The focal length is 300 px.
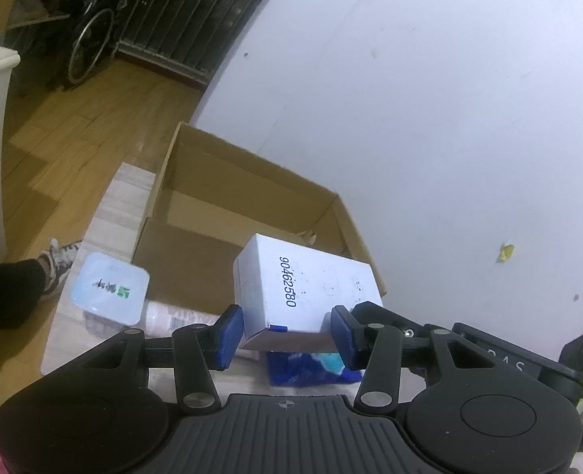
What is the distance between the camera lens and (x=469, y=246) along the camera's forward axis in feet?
2.589

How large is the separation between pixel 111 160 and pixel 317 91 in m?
0.849

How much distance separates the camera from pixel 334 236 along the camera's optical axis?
0.519m

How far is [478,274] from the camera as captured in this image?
0.744m

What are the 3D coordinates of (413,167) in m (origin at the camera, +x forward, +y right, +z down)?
(1.011, 0.441, -0.254)

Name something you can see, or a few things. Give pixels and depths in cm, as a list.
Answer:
- pink tube (167,321): 24.8 cm
- white box (311,287): 15.7 cm
- open cardboard carton (223,204): 49.6 cm
- pale blue lid (109,293): 20.2 cm
- low white table (98,227): 30.2 cm

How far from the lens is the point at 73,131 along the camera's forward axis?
101.5cm

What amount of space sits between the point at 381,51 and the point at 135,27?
176.6 cm

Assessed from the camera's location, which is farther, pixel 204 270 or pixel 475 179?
pixel 475 179

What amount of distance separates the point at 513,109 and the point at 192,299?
100.9 centimetres

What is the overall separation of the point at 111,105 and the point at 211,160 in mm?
1345

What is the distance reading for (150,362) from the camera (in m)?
0.085

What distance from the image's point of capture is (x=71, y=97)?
1.144 metres

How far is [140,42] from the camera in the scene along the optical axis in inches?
62.73

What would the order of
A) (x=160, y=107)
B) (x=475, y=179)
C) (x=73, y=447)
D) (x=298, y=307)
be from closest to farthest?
(x=73, y=447)
(x=298, y=307)
(x=475, y=179)
(x=160, y=107)

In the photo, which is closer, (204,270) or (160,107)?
(204,270)

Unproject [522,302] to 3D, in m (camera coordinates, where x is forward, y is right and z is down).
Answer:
(0.608, 0.608, 0.164)

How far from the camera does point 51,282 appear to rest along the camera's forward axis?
0.508 metres
